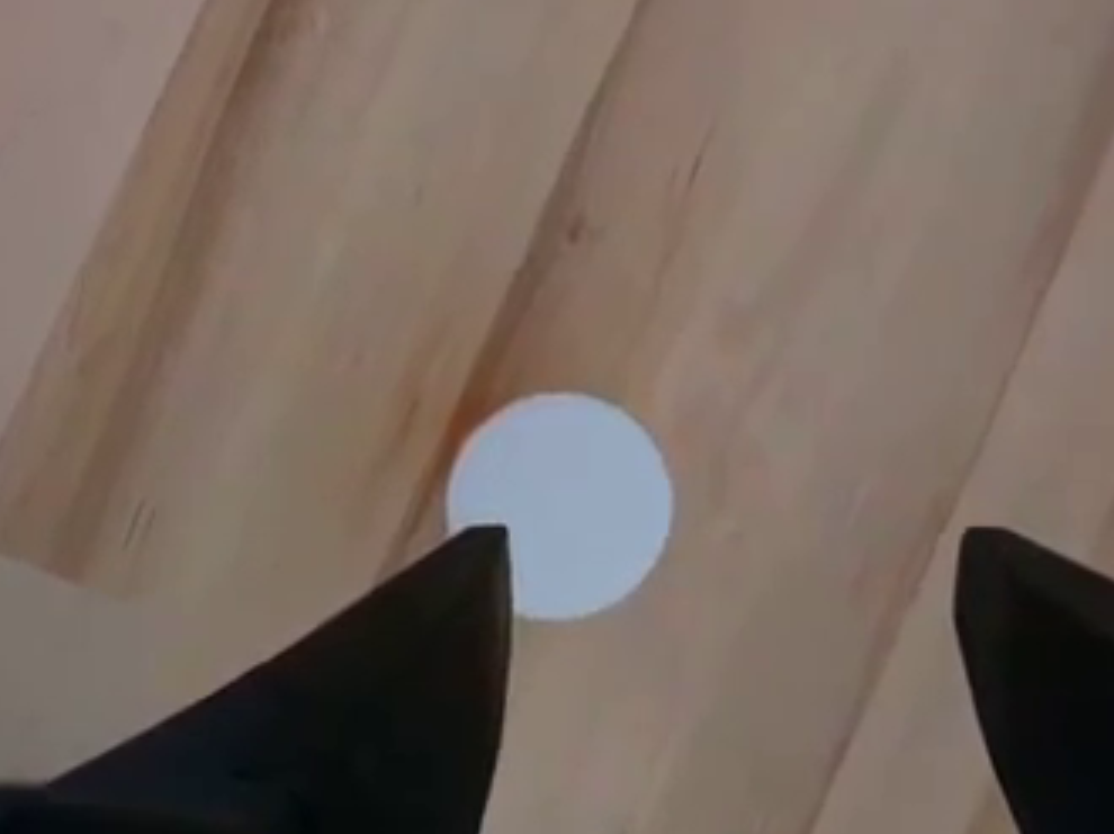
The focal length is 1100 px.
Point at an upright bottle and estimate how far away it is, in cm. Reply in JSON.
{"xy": [565, 501], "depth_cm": 21.4}
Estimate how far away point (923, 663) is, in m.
0.309
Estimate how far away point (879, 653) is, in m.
0.306
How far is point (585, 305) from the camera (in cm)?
28.1
